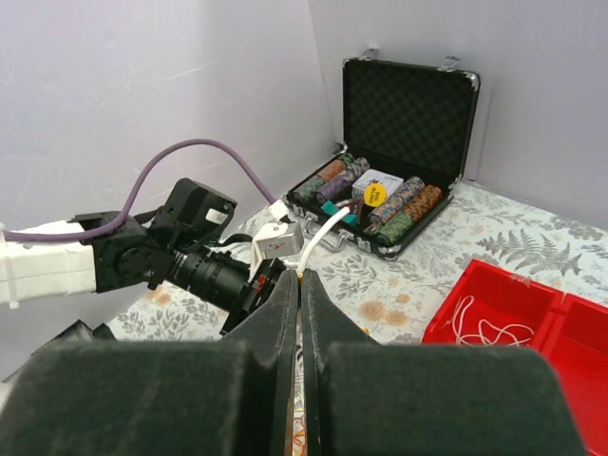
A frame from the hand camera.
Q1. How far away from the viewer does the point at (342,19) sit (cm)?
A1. The depth is 77.9 cm.

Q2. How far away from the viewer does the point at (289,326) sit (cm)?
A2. The depth is 9.0 cm.

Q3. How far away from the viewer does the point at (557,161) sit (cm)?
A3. The depth is 63.5 cm.

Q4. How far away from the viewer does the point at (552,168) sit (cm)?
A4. The depth is 64.6 cm.

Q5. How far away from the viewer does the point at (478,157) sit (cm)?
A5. The depth is 74.1 cm.

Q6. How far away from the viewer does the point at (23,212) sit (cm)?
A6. The depth is 59.0 cm.

